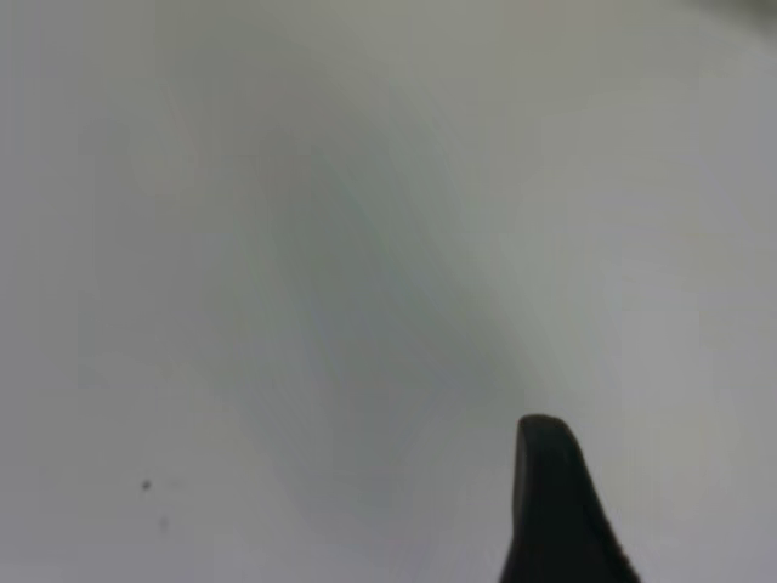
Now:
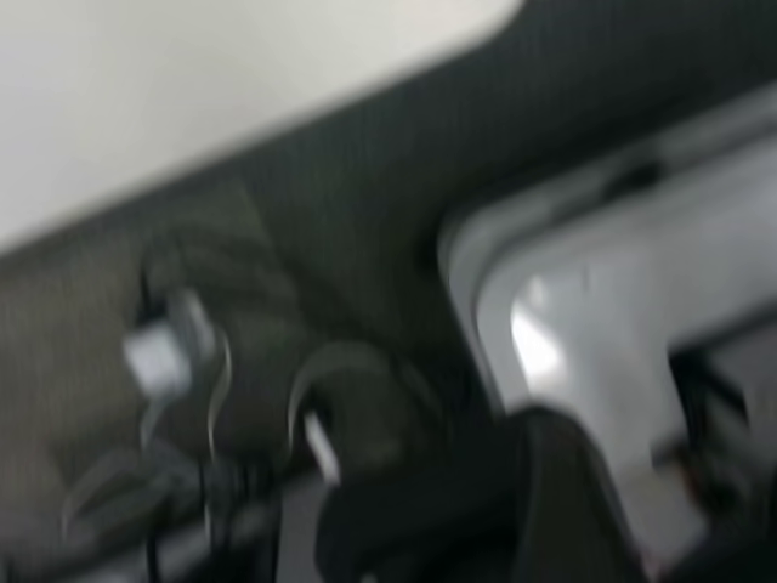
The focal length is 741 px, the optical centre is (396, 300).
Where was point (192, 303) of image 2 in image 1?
out of view
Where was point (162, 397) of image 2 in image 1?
out of view
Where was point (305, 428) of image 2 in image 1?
out of view
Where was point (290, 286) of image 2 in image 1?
out of view
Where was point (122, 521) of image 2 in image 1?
out of view
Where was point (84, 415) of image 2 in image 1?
out of view
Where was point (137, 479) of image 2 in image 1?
out of view
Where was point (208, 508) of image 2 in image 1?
out of view
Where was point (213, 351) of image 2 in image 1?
out of view
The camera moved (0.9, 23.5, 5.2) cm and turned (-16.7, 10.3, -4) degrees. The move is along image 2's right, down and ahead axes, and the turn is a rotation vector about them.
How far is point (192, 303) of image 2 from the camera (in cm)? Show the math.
Match in image 1: out of view, so can't triangulate
Estimated depth: about 140.0 cm
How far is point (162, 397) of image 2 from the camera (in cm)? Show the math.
Match in image 1: out of view, so can't triangulate
Estimated depth: about 148.1 cm
